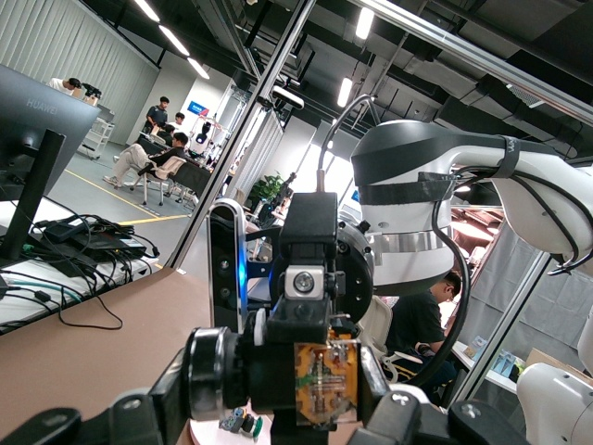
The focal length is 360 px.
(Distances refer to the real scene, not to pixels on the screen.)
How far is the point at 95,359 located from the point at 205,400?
0.71m

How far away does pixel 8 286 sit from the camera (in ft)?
2.53

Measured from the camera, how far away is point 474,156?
1.336 ft

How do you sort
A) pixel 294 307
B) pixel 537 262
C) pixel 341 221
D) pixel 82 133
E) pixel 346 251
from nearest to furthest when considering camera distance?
pixel 294 307, pixel 346 251, pixel 341 221, pixel 82 133, pixel 537 262

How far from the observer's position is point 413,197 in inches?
14.97

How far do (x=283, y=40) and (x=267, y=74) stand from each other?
4.90 inches

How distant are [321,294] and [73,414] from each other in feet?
0.31

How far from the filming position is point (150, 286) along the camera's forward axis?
1.14 metres

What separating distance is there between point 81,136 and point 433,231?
1.10m

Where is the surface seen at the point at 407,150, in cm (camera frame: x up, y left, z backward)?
(8.0, -11.4, -37.9)

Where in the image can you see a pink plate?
(208,434)

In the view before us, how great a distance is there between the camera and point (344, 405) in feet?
0.44

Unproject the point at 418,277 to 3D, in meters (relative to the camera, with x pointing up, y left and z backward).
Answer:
(-0.055, -0.128, -0.386)

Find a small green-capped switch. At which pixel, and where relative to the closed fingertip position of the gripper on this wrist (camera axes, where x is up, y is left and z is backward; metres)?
(241,425), offset (-0.330, 0.105, -0.541)

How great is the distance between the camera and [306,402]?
0.13m

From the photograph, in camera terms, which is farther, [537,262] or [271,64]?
[537,262]

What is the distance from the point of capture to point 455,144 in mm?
394

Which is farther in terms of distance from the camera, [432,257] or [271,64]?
[271,64]

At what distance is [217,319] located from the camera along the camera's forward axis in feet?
0.80
